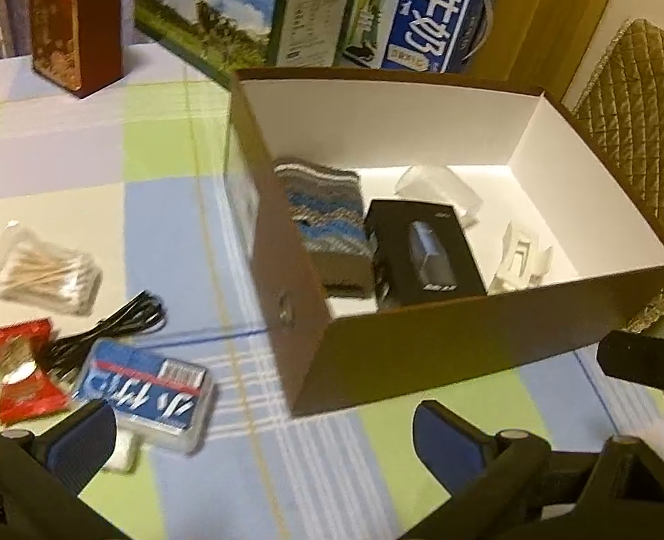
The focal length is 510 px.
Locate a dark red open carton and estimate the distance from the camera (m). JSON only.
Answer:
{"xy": [76, 21], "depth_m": 0.435}

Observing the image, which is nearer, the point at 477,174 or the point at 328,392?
the point at 328,392

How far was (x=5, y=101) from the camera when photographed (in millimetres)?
485

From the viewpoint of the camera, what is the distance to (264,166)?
32.7 centimetres

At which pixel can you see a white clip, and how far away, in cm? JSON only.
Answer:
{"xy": [519, 258], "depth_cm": 45.5}

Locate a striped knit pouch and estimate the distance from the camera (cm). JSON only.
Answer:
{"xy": [327, 224], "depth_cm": 42.5}

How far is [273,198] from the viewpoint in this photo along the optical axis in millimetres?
316

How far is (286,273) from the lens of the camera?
308 millimetres

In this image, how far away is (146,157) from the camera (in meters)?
0.470

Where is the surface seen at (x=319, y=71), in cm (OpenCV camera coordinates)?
(-0.8, -16.8, 41.4)

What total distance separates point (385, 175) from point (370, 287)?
16.3 cm

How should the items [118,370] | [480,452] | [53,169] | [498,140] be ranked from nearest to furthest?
1. [480,452]
2. [118,370]
3. [53,169]
4. [498,140]

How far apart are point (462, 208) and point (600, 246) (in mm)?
153

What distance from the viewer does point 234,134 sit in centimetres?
40.4

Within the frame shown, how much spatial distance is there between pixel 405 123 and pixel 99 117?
12.64 inches

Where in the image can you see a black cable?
(114, 327)

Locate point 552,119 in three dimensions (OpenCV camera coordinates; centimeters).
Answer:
(24.4, -16.3, 50.8)

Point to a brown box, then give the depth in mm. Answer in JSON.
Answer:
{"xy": [458, 351], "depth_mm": 332}

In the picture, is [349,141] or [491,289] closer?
[491,289]

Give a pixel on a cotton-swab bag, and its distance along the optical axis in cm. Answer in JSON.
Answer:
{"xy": [38, 272], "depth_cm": 34.0}

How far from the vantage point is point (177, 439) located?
0.291 m

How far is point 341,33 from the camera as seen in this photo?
0.560 meters

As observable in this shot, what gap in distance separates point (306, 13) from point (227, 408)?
0.401 metres
